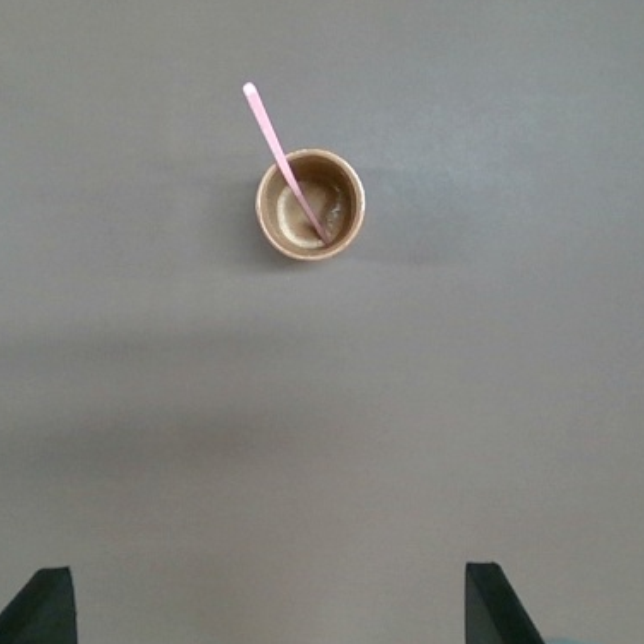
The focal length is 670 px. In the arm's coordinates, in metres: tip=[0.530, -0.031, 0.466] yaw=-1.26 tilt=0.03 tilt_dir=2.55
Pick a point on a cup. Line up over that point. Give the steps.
Cup: at (331, 182)
Spot straight below the gripper: (311, 330)
Gap right in the image ≈ 0.020 m
Gap up in the image ≈ 0.131 m
Image right, in the arm's axes = (cos(yaw), sin(yaw)) = (cos(-1.26), sin(-1.26)) = (0.306, -0.952)
Image up, in the arm's axes = (-sin(yaw), cos(yaw)) = (0.952, 0.306)
Move = gap right × image right + gap up × image up = 0.020 × (0.306, -0.952) + 0.131 × (0.952, 0.306) = (0.131, 0.021) m
Target = tip + move = (0.530, -0.031) + (0.131, 0.021) = (0.661, -0.010) m
Length of the move = √(0.131² + 0.021²) = 0.133 m
Lined up before moving (within 0.02 m)? 0.133 ≥ 0.02, so no
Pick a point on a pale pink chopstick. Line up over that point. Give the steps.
Pale pink chopstick: at (293, 182)
Spot straight below the gripper: (311, 330)
Gap right in the image ≈ -0.009 m
Gap up in the image ≈ 0.128 m
Image right, in the arm's axes = (cos(yaw), sin(yaw)) = (cos(-1.26), sin(-1.26)) = (0.306, -0.952)
Image up, in the arm's axes = (-sin(yaw), cos(yaw)) = (0.952, 0.306)
Move = gap right × image right + gap up × image up = -0.009 × (0.306, -0.952) + 0.128 × (0.952, 0.306) = (0.119, 0.048) m
Target = tip + move = (0.530, -0.031) + (0.119, 0.048) = (0.649, 0.017) m
Length of the move = √(0.119² + 0.048²) = 0.128 m
Lined up before moving (within 0.02 m)? 0.128 ≥ 0.02, so no
